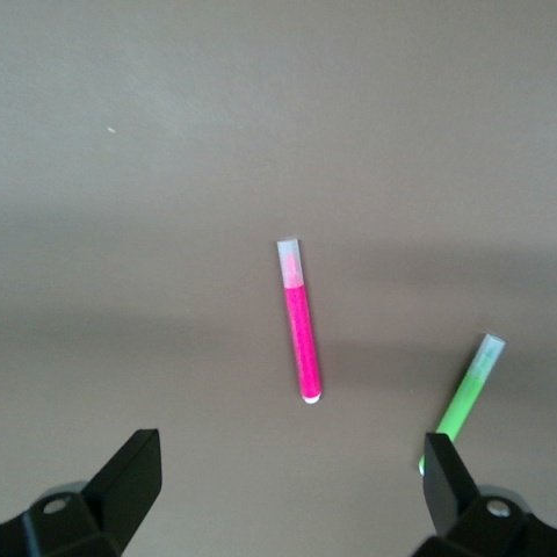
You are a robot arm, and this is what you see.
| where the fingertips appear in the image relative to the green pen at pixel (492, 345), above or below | below |
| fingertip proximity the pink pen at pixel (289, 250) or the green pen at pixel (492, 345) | the pink pen |
